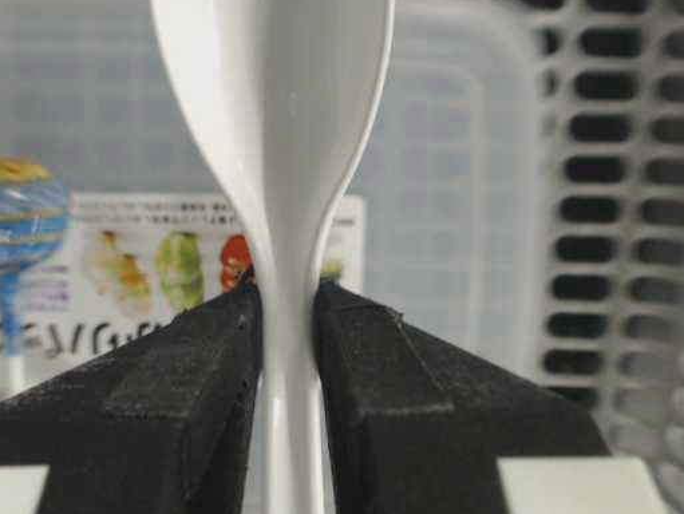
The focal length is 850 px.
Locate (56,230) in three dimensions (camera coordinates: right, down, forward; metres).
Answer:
(-0.069, -0.006, 0.203)

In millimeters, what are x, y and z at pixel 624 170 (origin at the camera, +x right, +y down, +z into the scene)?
(104, -32, 317)

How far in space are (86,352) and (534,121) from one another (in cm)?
13.5

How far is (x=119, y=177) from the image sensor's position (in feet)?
0.71

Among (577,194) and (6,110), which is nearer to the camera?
(6,110)

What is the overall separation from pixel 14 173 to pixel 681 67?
0.23 meters

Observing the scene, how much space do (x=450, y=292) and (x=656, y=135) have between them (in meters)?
0.13

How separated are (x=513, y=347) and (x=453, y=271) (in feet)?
0.09

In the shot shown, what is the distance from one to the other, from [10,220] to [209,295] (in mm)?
56

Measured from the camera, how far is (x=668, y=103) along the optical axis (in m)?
0.31

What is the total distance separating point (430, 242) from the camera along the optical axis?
0.23 m

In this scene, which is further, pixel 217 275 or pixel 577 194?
pixel 577 194

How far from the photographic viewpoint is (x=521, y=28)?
226 millimetres

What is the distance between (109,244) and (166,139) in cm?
3.1

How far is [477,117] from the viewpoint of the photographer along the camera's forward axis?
228 millimetres

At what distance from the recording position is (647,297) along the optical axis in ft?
1.08

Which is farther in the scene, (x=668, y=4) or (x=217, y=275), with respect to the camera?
(x=668, y=4)

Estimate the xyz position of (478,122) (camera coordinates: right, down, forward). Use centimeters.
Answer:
(3.6, -3.6, 22.8)

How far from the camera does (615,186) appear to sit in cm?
31.7

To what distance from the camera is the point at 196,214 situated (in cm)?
22.2

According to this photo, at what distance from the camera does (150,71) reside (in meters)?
0.21
